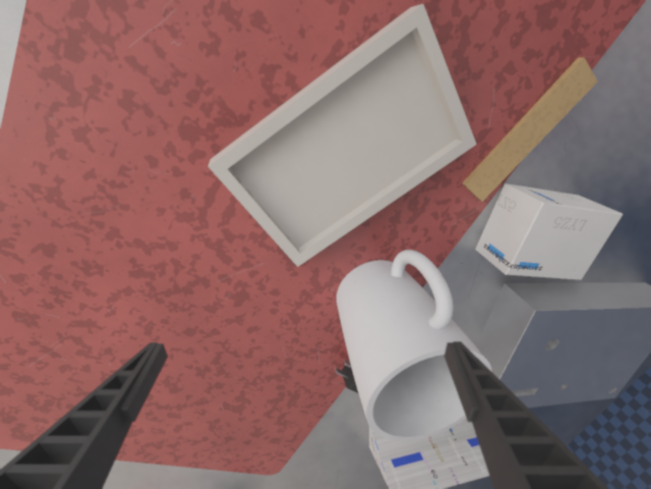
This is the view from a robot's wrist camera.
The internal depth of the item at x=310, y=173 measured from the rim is 0.01 m.
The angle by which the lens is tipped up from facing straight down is 31 deg.
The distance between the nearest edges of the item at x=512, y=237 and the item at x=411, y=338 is 0.06 m.
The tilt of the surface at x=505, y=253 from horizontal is 90 deg.
